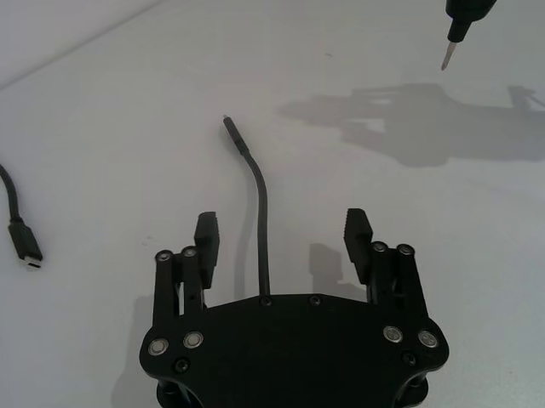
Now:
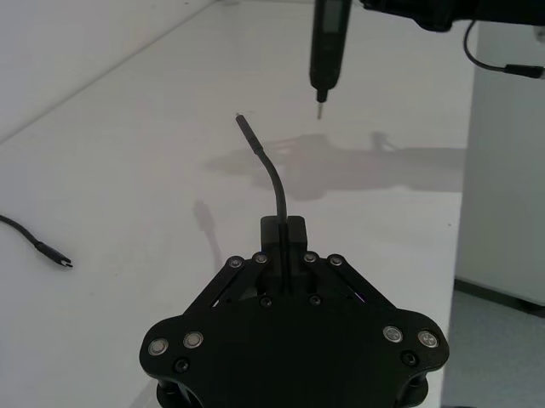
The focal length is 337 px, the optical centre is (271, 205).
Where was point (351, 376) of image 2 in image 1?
on the gripper
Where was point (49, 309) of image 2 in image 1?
[67, 272]
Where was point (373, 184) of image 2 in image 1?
[514, 154]
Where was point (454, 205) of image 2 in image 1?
out of view
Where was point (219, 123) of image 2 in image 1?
[294, 65]
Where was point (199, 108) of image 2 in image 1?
[270, 46]
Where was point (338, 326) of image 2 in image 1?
on the gripper
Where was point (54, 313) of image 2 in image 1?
[71, 277]
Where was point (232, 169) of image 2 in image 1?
[310, 119]
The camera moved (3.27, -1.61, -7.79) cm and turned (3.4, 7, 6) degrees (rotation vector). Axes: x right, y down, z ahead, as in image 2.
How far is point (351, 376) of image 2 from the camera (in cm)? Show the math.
Match in image 1: it moves with the camera, so can't triangulate
Depth by eye ≈ 8.8 cm
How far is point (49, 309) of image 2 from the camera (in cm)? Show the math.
Match in image 1: (67, 272)
Lens distortion: small
Corrected for the turn = (67, 272) rotated by (-3.4, -7, -6) degrees = (12, 326)
Parallax in x = 12 - 49 = -37 px
Pixels from centre = 12 - 271 = -259 px
Depth = (focal length × move right - pixels from centre × move ahead) / parallax = (337 × 3.27 - (-259) × (-7.79)) / (-37) = (1101.99 - 2017.61) / (-37) = -915.62 / (-37) = 24.7 cm
